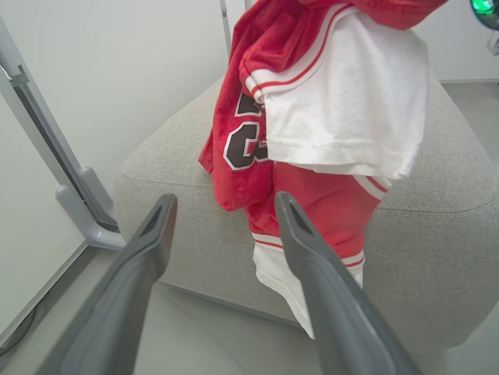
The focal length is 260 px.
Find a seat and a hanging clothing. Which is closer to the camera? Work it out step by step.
Seat: pixel (449, 210), depth ≈ 24.1 cm
Hanging clothing: pixel (333, 105), depth ≈ 17.2 cm
Compare the depths: 17.2 < 24.1
Closer to the camera: hanging clothing
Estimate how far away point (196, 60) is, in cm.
111.4
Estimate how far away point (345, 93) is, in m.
0.170
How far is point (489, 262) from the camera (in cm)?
23.5
